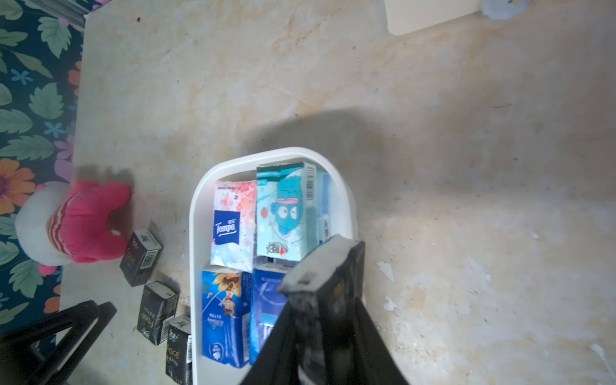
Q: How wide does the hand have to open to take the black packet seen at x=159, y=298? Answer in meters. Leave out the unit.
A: 0.048
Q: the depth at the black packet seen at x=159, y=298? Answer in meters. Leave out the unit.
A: 0.286
